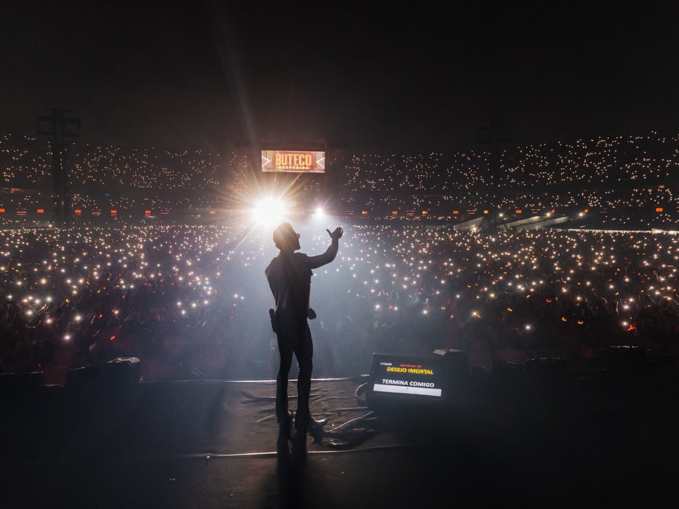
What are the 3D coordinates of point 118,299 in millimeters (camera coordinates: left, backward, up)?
(5548, -11230, -1139)

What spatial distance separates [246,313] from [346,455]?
31.8 ft

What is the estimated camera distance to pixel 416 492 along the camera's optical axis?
123 inches

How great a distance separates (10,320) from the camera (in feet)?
29.6

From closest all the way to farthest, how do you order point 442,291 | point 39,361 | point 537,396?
point 537,396, point 39,361, point 442,291

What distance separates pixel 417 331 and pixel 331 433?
6537 mm

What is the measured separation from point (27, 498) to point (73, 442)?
0.96 m

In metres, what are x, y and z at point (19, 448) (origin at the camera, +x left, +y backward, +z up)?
(2.69, -3.78, -1.63)

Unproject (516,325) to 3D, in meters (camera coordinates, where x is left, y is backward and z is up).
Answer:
(-4.00, -10.06, -1.60)

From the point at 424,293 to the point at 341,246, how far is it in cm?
1732

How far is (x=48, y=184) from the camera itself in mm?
60018

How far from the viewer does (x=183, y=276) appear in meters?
16.4

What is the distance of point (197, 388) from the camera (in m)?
5.54

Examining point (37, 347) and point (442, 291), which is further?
point (442, 291)

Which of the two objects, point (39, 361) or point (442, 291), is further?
point (442, 291)

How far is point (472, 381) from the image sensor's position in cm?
565

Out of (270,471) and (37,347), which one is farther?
(37,347)

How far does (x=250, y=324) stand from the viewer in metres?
11.7

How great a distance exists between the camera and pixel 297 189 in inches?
843

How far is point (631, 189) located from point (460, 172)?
798 inches

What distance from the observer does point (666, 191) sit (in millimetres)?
48850

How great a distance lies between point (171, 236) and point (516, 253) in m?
23.1

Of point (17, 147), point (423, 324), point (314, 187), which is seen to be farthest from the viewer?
point (17, 147)
